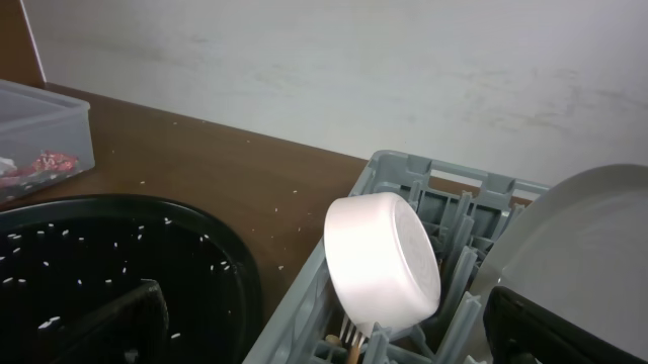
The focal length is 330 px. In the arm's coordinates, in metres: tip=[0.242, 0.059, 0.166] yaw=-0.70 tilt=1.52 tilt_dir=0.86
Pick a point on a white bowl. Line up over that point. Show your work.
White bowl: pixel (381, 259)
Where the gripper would land: below the picture
Error right in the picture ≈ 0.047 m
Error up in the picture ≈ 0.102 m
Picture right, in the arm's axes = (cos(yaw), sin(yaw)) = (cos(-0.70), sin(-0.70)) = (0.765, -0.644)
Picture up, in the arm's axes = (-sin(yaw), cos(yaw)) = (0.644, 0.765)
Move = error right × picture right + error up × picture up = 0.047 × (0.765, -0.644) + 0.102 × (0.644, 0.765) = (0.102, 0.048) m
Target = tip + move = (0.242, 0.059) + (0.102, 0.048) = (0.344, 0.107) m
Length of the move = √(0.102² + 0.048²) = 0.113 m
Lined up already (within 0.02 m)? 0.113 ≥ 0.02, so no
